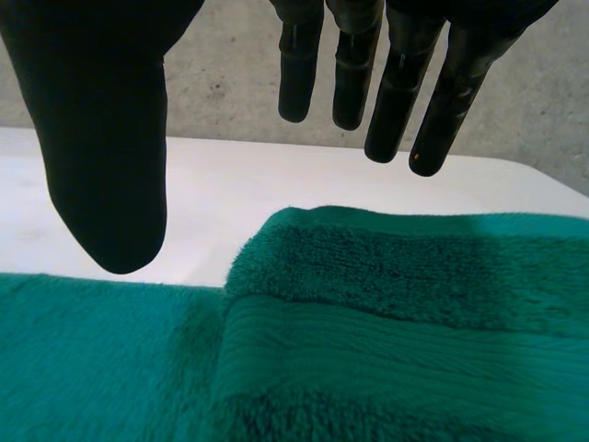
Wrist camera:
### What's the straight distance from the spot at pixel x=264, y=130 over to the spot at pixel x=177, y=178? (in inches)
Around 7.7 in, point to point.

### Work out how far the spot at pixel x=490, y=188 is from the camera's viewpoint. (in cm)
38.8 cm.

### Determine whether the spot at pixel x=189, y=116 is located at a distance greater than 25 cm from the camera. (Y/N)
Y

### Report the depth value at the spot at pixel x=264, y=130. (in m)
It's about 0.545 m away.

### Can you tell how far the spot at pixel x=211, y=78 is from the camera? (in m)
Roughly 0.524 m.

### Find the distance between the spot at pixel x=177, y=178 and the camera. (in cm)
It's roughly 39.3 cm from the lens.

